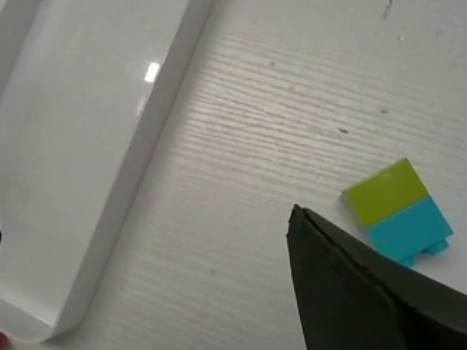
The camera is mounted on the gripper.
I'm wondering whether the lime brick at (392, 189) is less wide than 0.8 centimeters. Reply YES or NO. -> NO
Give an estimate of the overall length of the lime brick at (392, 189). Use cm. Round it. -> 3
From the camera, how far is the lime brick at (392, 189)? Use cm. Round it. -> 25
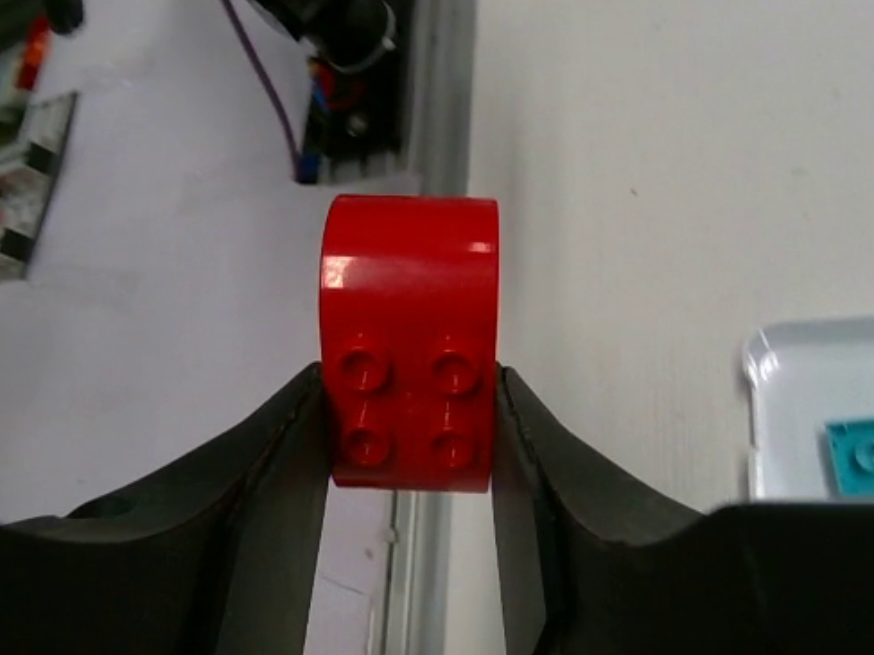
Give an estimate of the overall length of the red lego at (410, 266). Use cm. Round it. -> 6
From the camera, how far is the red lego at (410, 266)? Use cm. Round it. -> 13
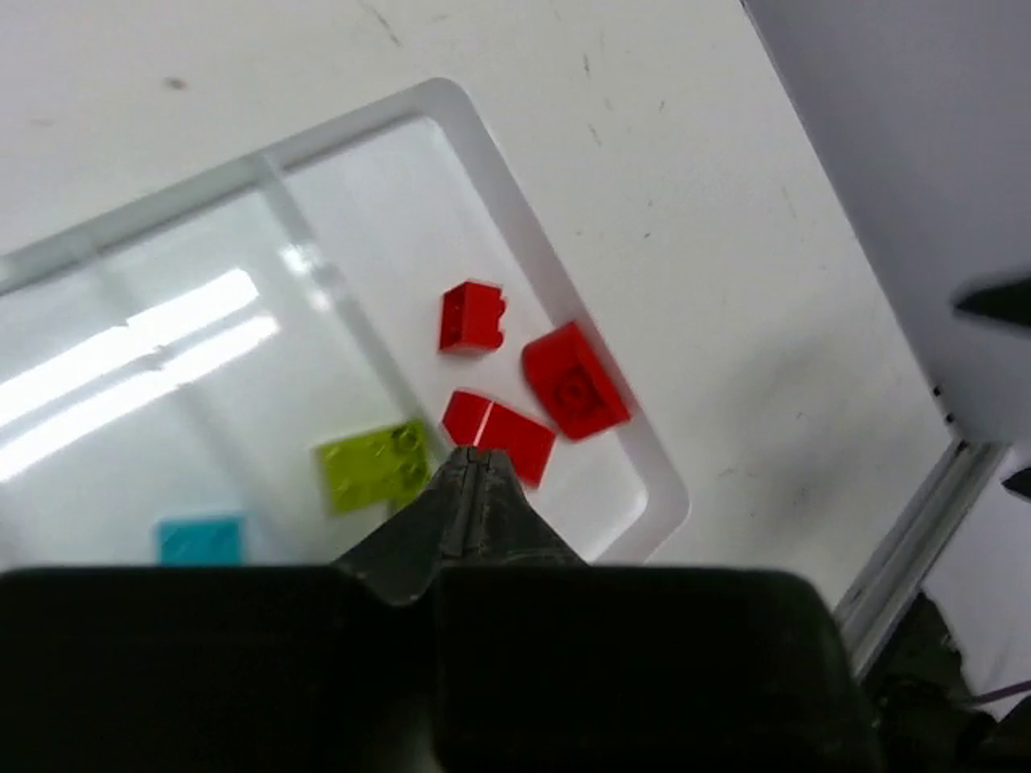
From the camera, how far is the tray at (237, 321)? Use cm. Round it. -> 28
